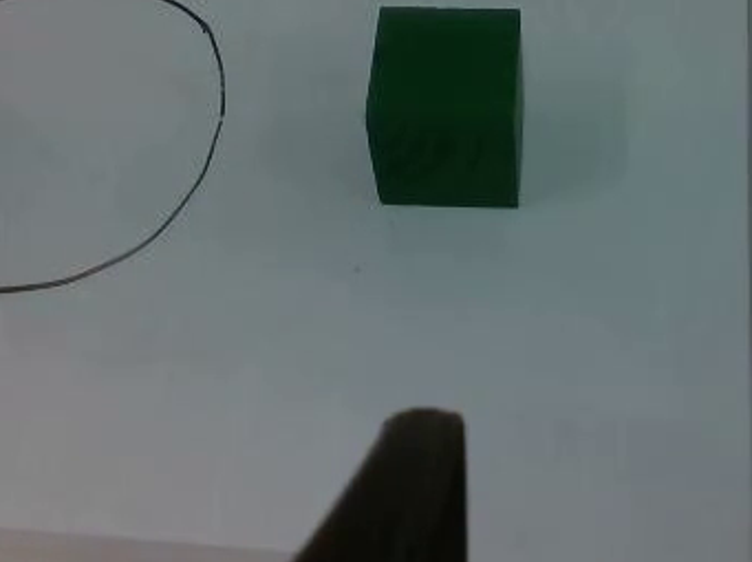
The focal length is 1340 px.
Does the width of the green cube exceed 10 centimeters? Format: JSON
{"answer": false}

